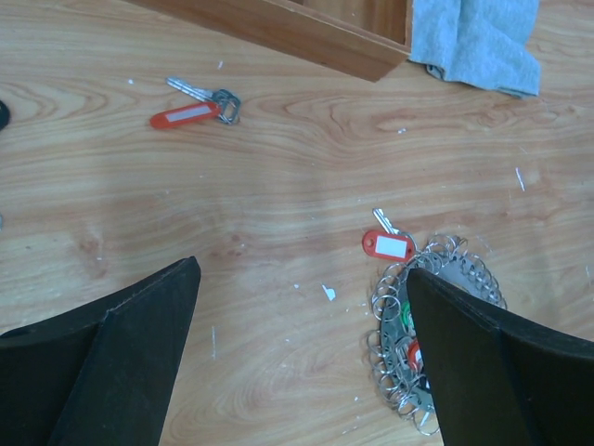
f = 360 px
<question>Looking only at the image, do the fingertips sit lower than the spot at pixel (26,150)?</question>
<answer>Yes.</answer>
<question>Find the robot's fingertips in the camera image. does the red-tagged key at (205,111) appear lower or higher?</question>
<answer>In the camera image, the red-tagged key at (205,111) appears higher than the robot's fingertips.</answer>
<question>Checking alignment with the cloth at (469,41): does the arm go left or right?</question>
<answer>In the photo, the cloth at (469,41) is found to the right of the gripper.</answer>
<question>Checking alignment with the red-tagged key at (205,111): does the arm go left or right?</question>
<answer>In the photo, the red-tagged key at (205,111) is found to the left of the gripper.</answer>
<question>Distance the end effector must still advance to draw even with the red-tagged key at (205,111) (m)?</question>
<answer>Counting only the direction the gripper points, the red-tagged key at (205,111) is ahead of the jaw tips by 0.142 metres.</answer>
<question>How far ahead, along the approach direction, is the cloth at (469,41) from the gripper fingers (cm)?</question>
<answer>The fingertips would draw even with the cloth at (469,41) after a forward move of 27.5 centimetres.</answer>
